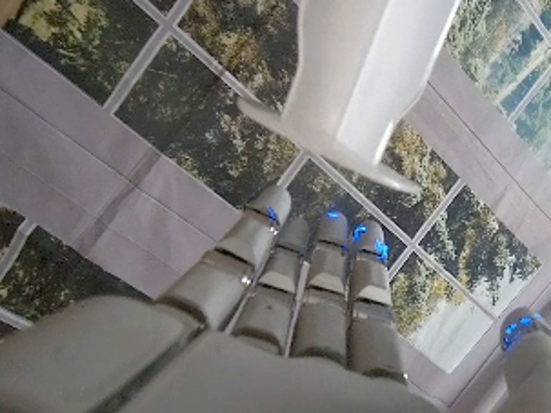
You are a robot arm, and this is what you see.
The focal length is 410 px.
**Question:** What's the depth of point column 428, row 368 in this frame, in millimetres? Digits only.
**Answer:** 597

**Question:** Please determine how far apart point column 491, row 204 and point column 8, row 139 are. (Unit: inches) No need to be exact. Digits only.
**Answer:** 24

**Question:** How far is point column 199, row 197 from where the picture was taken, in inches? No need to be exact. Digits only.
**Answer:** 22

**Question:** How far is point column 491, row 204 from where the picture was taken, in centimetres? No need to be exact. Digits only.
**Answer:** 55

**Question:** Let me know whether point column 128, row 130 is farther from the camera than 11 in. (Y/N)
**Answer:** Y

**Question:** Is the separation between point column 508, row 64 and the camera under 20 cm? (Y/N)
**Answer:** N

